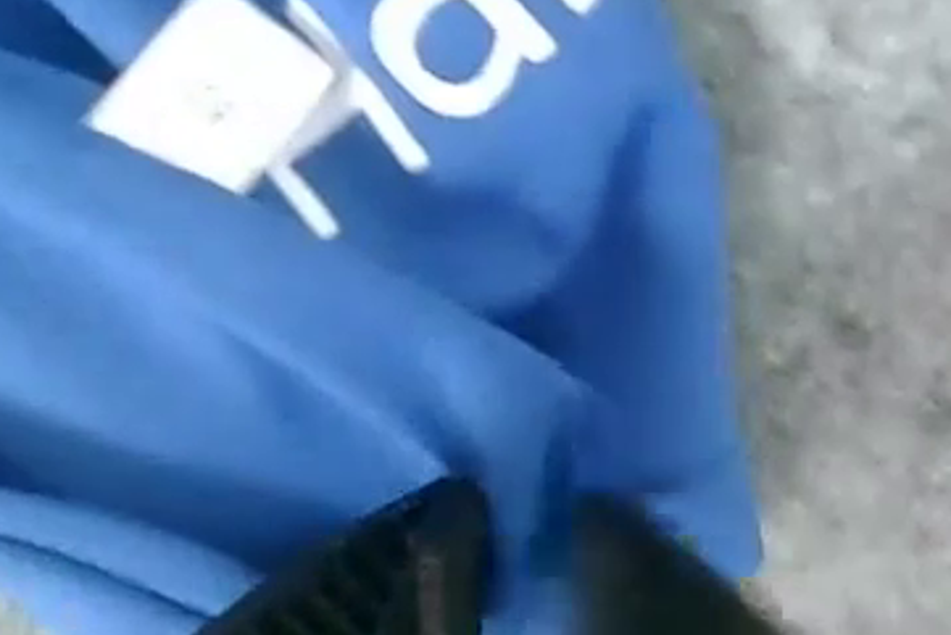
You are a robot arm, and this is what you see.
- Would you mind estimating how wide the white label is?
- Around 1.7 centimeters.
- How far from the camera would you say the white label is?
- Around 12.0 centimeters.
